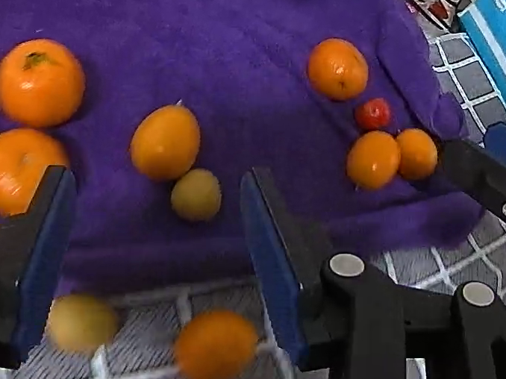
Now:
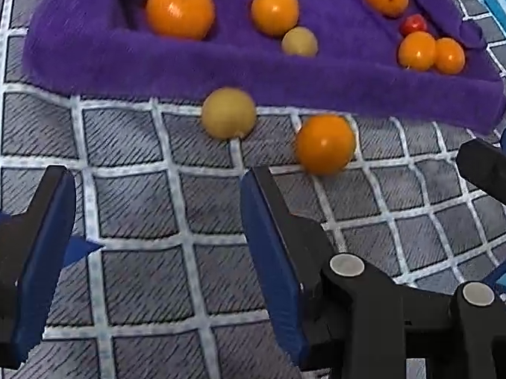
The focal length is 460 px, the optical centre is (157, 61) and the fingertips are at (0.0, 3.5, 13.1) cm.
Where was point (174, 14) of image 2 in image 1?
[8, 190]
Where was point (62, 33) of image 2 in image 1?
out of view
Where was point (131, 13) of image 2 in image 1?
out of view
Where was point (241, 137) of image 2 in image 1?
[106, 341]
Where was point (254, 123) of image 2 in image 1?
[123, 320]
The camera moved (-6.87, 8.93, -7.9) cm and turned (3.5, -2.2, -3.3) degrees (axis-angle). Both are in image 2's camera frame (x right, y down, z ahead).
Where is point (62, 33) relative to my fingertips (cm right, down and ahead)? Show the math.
Match in image 1: out of view, so can't triangulate
Estimated depth ≈ 22.2 cm
Right of the camera = (x - centre x) · depth / focal length = (62 - 157) · 22.2 / 460 = -4.6 cm
Down from the camera = (y - centre y) · depth / focal length = (33 - 61) · 22.2 / 460 = -1.4 cm
From the fingertips = (right, down, depth) - fingertips = (-4.6, -1.4, 22.2) - (0.0, 3.5, 13.1) = (-4.6, -4.9, 9.1) cm
If I closed now, would that point be between the fingertips? no
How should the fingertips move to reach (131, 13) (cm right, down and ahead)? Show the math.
Match in image 1: out of view, so can't triangulate
Estimated depth ≈ 27.1 cm
Right of the camera = (x - centre x) · depth / focal length = (131 - 157) · 27.1 / 460 = -1.5 cm
Down from the camera = (y - centre y) · depth / focal length = (13 - 61) · 27.1 / 460 = -2.8 cm
From the fingertips = (right, down, depth) - fingertips = (-1.5, -2.8, 27.1) - (0.0, 3.5, 13.1) = (-1.5, -6.3, 14.0) cm
If I closed now, would that point be between the fingertips? no
